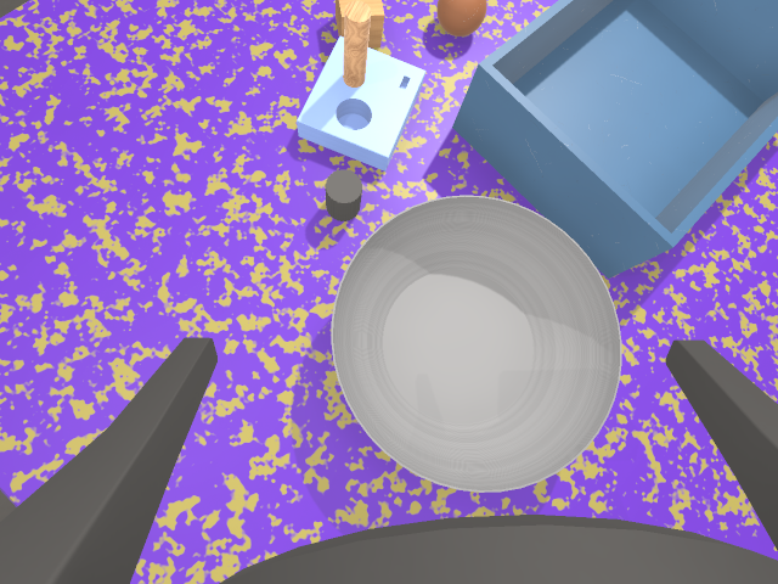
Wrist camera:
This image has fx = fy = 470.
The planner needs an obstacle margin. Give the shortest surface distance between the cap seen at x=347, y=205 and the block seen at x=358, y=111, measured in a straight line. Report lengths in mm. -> 26
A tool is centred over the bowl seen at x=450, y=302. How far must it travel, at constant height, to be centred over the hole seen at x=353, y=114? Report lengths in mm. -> 181
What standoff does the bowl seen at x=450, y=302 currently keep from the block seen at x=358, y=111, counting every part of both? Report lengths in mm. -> 59
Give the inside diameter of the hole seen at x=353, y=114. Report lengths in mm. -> 26
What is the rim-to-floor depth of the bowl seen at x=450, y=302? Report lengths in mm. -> 50
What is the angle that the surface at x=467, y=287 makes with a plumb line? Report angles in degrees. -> 90
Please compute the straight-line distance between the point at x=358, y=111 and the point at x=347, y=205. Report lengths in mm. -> 91
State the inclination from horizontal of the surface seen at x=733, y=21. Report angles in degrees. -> 90
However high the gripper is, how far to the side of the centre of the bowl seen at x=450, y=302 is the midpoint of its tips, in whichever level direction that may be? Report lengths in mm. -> 70
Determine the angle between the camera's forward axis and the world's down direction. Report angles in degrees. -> 16
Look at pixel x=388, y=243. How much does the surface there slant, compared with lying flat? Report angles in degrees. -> 60
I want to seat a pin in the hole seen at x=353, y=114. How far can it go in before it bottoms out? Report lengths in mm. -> 18
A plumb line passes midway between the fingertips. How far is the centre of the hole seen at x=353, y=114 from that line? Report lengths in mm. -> 196
